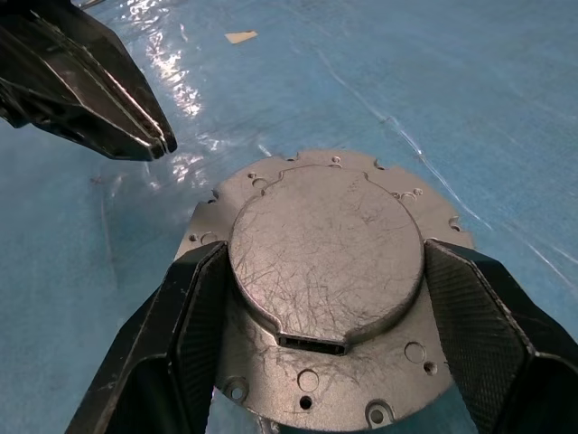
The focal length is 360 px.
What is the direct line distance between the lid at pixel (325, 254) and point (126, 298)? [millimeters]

121 mm

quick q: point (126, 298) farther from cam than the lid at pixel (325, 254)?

Yes

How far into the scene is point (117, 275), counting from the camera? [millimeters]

183 mm

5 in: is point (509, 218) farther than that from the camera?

Yes

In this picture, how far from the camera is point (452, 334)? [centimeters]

8.2 cm

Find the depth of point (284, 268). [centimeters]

9.2 cm

